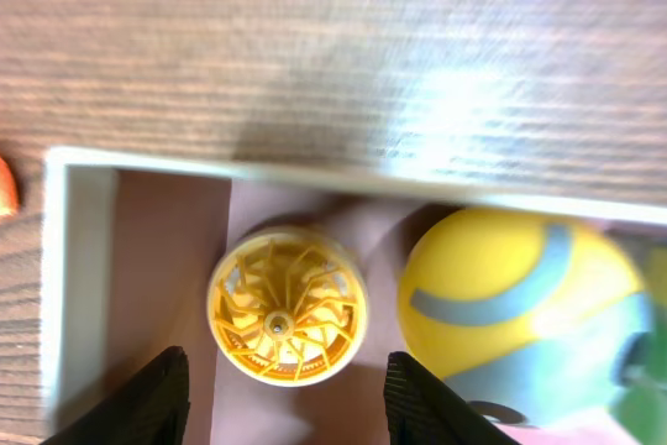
The forward distance from the fingertips along the gripper's axis to the round toy located at (x=285, y=289) is 30 mm.
